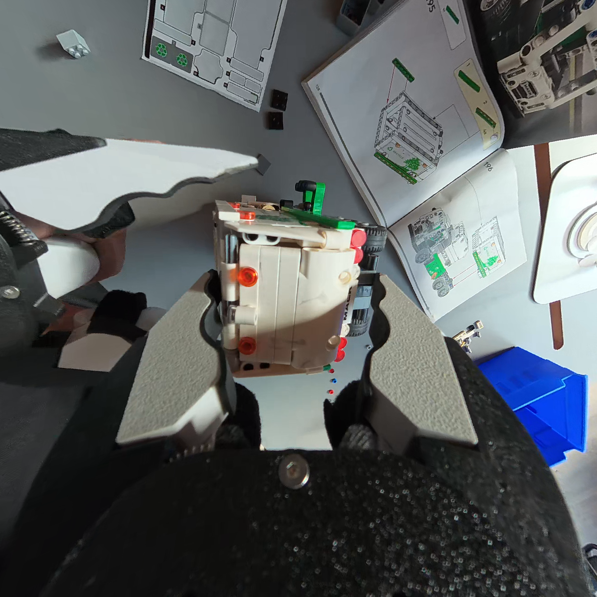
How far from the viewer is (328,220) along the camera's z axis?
0.110m

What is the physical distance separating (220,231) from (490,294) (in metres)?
0.472

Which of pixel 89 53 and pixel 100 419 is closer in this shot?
pixel 100 419

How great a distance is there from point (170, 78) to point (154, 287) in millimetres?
231

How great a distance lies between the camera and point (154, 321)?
0.553 feet

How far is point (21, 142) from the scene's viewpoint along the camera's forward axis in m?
0.090

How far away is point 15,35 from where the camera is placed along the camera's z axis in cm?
22.7

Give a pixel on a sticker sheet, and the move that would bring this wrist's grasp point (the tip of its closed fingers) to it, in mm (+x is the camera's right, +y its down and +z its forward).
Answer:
(213, 48), offset (-84, -234, 98)

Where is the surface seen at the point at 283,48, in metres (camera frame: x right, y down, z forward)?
(-0.016, -0.258, 0.258)

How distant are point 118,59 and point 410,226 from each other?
363 mm

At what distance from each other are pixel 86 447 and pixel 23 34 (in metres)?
0.380

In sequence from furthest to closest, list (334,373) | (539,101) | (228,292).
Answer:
(334,373) > (539,101) > (228,292)

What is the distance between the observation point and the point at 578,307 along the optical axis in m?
0.458

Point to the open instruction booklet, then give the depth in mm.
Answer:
(404,129), 297 mm

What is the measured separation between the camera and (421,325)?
9.3 cm

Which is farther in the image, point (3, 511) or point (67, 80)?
point (67, 80)

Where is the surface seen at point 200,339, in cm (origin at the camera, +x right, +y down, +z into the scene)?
(-3.4, 1.4, 8.7)

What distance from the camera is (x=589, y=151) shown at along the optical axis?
0.346m

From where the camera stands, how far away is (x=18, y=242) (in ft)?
0.340
